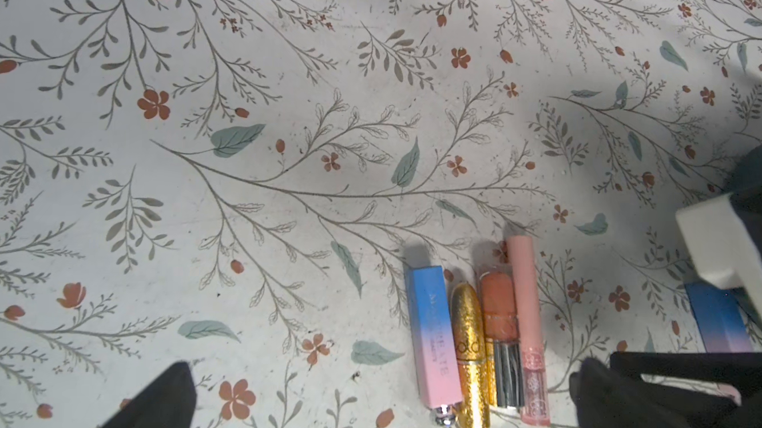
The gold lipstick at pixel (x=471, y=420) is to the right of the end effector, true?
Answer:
yes
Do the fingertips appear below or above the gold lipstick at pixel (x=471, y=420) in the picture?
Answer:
Above.
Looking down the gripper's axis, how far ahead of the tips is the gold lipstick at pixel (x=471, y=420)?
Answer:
Roughly 0.070 meters.
